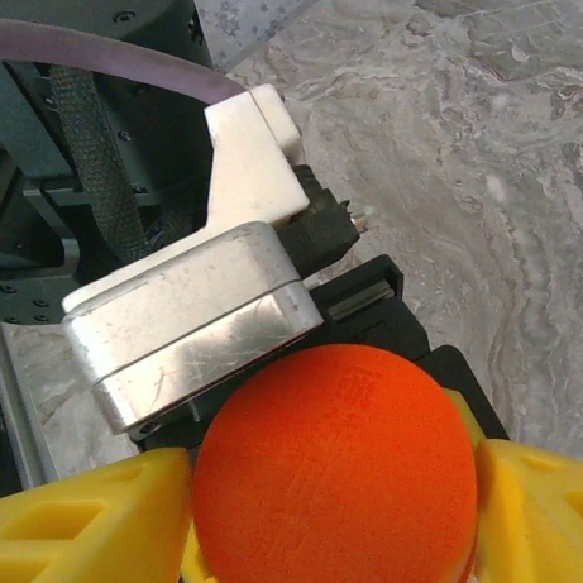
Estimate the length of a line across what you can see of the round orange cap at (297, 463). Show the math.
True size: about 4.8 cm
Edges: (195, 463), (474, 463)
Size in pixels = 474 - 195 = 279 px
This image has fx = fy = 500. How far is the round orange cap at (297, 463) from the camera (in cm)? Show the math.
Distance from the camera = focal length * true size / size in pixels = 500 * 4.8 / 279 = 8.6 cm
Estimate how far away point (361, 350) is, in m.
0.095
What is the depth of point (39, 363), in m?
0.506
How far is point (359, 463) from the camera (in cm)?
8.3
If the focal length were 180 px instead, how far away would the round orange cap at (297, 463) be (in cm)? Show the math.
Distance from the camera = focal length * true size / size in pixels = 180 * 4.8 / 279 = 3.1 cm
